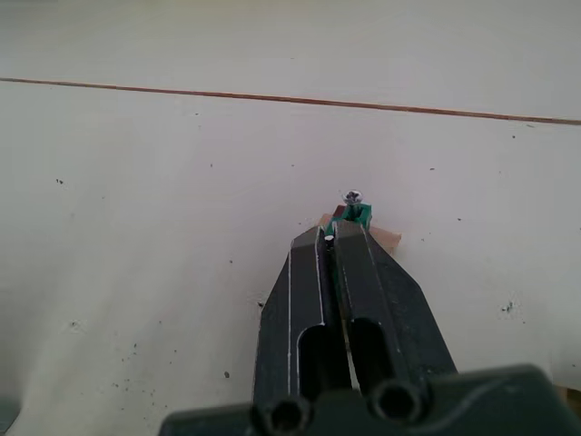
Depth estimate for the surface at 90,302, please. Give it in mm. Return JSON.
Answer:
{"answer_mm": 116}
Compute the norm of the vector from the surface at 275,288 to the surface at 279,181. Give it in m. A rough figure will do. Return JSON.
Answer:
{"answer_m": 0.08}
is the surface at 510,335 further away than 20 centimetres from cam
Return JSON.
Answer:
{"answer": false}
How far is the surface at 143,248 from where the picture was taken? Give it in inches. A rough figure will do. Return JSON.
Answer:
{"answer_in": 5}
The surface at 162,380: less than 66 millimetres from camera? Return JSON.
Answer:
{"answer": false}
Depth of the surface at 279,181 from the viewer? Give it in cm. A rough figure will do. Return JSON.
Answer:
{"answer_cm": 15}
